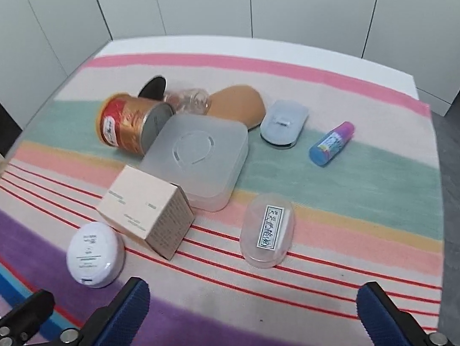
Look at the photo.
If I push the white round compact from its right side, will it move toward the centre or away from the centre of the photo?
away from the centre

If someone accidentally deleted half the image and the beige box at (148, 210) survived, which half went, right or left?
right

